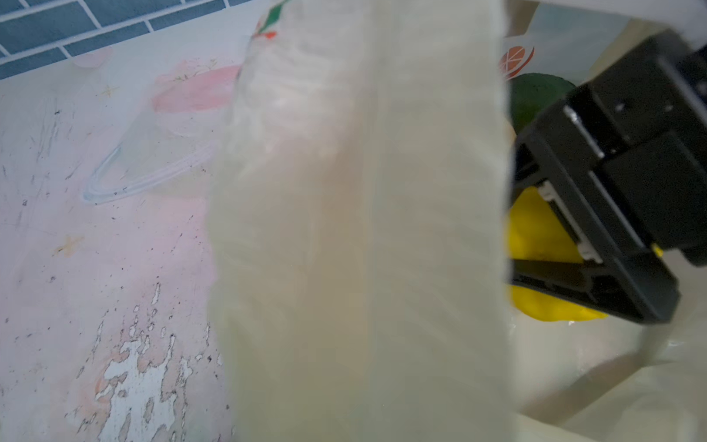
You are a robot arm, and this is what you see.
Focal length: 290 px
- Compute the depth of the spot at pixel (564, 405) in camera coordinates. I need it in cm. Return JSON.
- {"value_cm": 17.0}
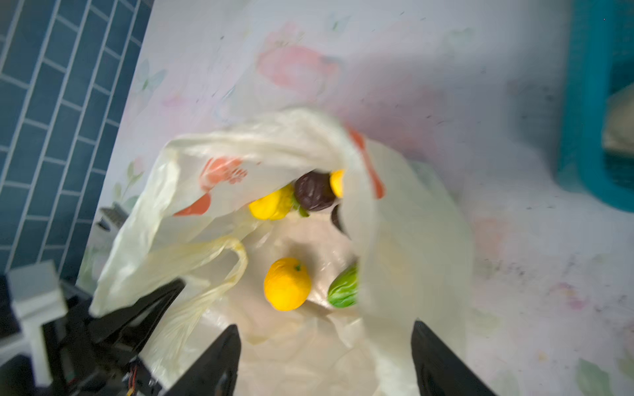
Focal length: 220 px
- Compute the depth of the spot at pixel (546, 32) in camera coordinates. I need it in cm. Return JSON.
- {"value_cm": 28.0}
